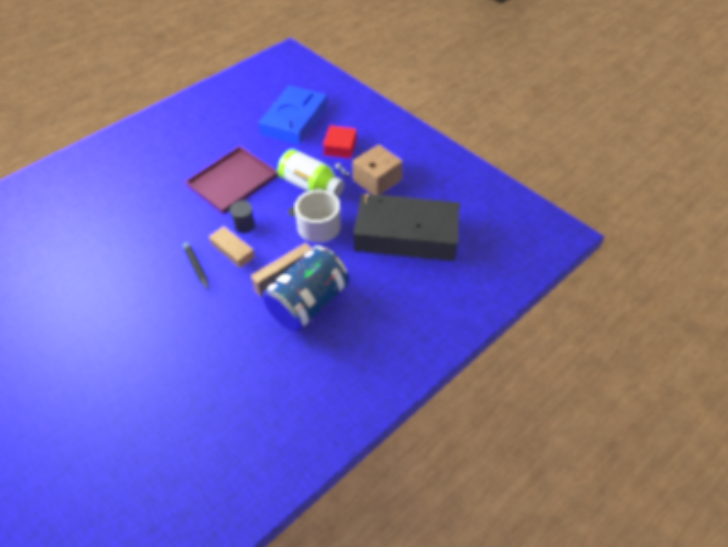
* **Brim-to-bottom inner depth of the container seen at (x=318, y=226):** 4.6 cm
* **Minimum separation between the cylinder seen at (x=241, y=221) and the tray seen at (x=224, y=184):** 2.6 cm
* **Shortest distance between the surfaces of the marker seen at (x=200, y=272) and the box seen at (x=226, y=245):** 2.8 cm
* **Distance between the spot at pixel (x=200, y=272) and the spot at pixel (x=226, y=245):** 6.0 cm
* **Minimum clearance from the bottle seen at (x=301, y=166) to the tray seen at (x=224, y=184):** 1.3 cm
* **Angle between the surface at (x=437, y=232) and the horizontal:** 2 deg
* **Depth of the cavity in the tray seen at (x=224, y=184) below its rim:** 1.2 cm
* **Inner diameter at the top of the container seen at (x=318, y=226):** 6.3 cm
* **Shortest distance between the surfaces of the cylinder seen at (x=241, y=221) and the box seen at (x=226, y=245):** 1.5 cm
